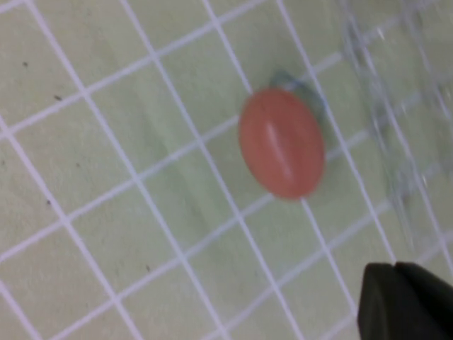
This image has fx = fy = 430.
The egg at pixel [283, 143] has a width of 4.2 centimetres.
In the real world, the longest dimension of the egg at pixel [283, 143] is about 5.9 centimetres.
